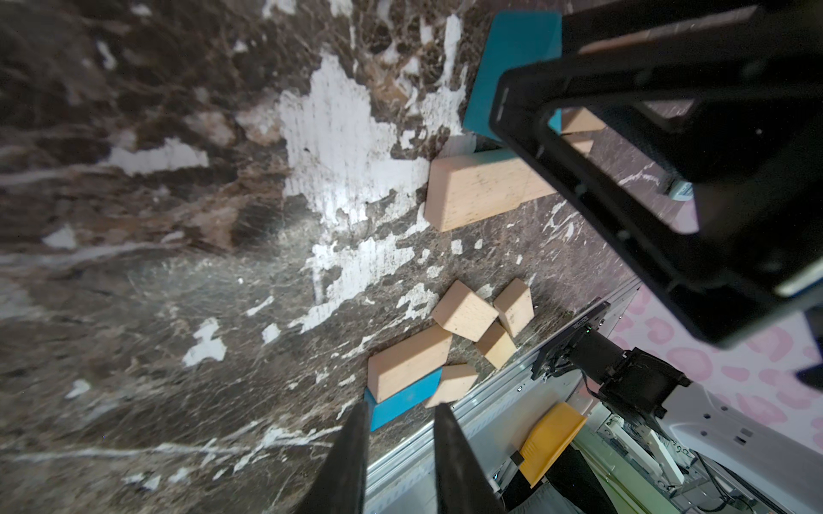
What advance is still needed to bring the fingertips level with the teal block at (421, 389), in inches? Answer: 3.4 inches.
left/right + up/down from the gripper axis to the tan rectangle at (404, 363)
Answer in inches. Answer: 0.1 inches to the right / 1.9 inches down.
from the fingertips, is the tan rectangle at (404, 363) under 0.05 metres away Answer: No.
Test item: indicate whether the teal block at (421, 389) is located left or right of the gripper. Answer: Right.
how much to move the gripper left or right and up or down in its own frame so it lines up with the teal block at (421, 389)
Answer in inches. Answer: 0.6 inches to the right / 3.5 inches down.
